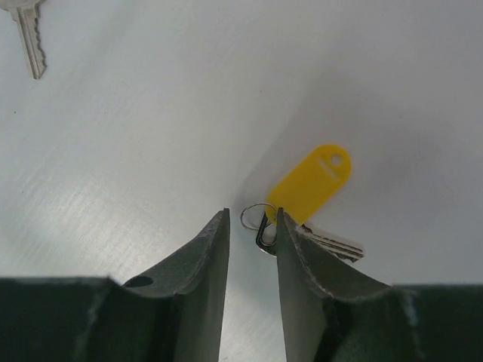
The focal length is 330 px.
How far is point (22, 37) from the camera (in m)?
0.154
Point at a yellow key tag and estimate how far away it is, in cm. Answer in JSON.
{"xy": [315, 179], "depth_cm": 15.8}
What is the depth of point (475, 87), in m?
0.158
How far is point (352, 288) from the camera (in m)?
0.068
